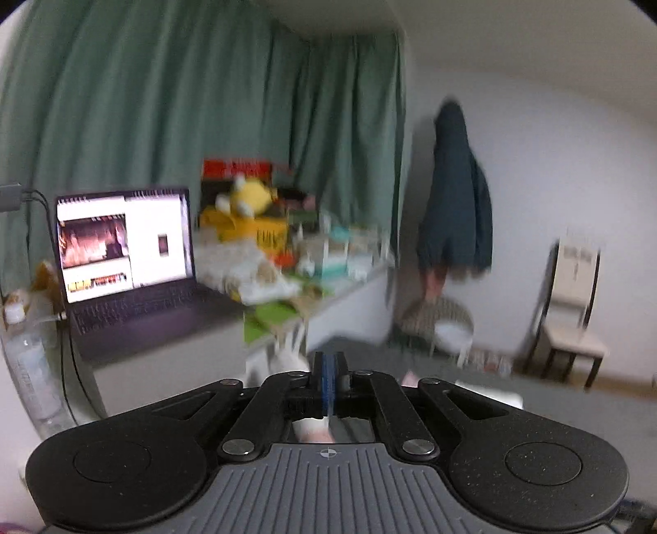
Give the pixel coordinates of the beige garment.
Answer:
[314, 429]

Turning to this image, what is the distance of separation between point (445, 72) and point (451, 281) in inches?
55.98

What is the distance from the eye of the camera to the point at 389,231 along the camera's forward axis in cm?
155.9

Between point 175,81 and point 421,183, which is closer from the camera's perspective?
point 175,81

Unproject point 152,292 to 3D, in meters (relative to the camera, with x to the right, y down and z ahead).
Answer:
(-0.329, 0.010, 0.506)

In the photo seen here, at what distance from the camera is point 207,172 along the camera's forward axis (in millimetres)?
1068

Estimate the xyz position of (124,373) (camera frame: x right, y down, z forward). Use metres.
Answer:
(-0.288, 0.121, 0.353)

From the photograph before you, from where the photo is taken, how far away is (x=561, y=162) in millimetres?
1421

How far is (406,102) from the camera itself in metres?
1.336

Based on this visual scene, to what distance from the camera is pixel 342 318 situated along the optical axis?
119.5 cm

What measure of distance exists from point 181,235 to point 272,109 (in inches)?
43.29

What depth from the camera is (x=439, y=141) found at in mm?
1472

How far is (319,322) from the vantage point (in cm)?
100.2

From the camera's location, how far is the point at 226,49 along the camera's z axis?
97.1 centimetres

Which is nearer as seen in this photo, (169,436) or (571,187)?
(169,436)

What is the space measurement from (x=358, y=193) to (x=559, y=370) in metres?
1.613

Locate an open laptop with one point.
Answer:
(123, 247)

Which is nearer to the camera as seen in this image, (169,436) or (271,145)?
(169,436)

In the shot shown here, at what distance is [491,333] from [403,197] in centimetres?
111.1
